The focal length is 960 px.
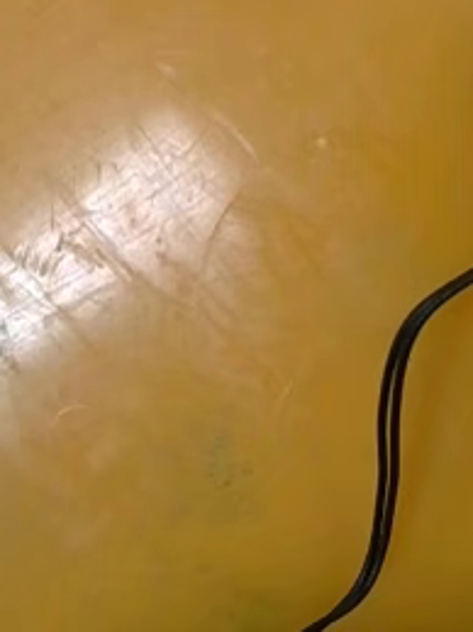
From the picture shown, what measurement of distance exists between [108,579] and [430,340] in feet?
0.137

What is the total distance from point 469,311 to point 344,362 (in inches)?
0.51

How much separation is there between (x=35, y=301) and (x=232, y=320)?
20mm

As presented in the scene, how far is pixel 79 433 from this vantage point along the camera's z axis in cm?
9.8

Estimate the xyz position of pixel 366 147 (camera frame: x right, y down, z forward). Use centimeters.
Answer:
(1.2, -1.6, 9.0)

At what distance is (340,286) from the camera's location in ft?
0.303

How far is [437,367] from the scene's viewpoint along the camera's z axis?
0.092m

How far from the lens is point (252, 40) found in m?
0.090

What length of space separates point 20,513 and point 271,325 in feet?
0.109

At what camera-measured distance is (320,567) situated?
0.318 ft

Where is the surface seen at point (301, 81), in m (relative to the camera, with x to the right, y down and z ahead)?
(0.006, -0.022, 0.090)

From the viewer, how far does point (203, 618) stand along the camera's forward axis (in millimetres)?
100

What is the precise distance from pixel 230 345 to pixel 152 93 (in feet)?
0.083

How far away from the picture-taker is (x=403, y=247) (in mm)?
91

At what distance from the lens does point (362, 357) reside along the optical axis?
9.3 cm

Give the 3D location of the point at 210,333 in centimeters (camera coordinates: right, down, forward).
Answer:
(-0.2, 0.2, 9.5)

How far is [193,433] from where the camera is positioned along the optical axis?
97mm
